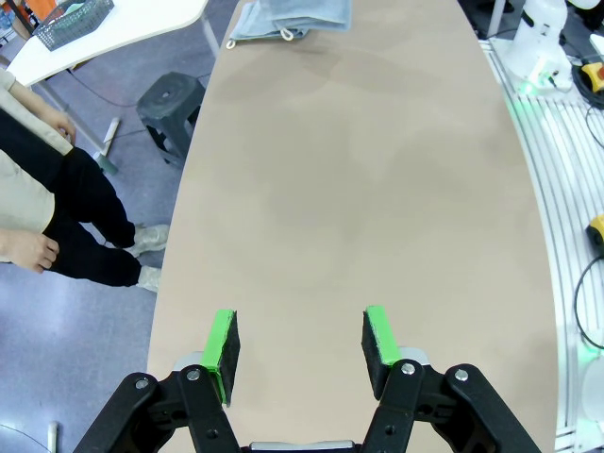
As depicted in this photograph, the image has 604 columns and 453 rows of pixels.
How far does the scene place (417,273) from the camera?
447 millimetres

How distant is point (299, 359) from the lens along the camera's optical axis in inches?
16.85

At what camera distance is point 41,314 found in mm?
1532

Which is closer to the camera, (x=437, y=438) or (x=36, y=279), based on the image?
(x=437, y=438)

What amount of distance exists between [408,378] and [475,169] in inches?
19.30

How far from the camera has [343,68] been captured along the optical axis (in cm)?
61.6

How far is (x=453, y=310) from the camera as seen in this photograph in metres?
0.419

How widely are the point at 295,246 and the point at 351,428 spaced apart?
0.860ft

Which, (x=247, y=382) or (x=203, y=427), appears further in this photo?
(x=247, y=382)

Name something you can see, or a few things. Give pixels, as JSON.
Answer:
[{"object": "wire-mesh basket", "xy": [70, 20]}]

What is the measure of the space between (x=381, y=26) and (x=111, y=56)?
8.855 feet

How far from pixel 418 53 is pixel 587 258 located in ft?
1.817

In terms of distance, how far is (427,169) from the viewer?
505mm

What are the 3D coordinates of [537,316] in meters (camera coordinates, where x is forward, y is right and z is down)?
(0.391, 0.333, 0.116)

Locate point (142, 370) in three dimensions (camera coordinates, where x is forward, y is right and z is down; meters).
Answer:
(1.340, -0.704, 0.609)

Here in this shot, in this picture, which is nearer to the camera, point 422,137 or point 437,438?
point 437,438

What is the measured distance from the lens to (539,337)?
14.94 inches

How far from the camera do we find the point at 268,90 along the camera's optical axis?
0.622 m
